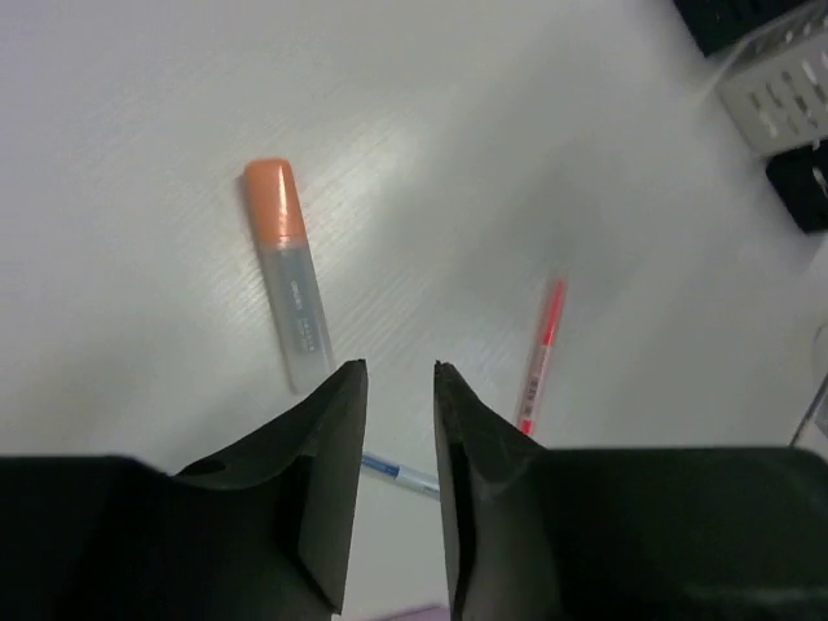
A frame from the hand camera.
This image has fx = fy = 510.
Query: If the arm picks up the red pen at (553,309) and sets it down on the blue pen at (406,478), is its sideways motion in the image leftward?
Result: yes
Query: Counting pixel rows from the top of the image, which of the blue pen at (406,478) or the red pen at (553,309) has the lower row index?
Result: the red pen
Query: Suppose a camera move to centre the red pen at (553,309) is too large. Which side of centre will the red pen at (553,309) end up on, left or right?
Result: left
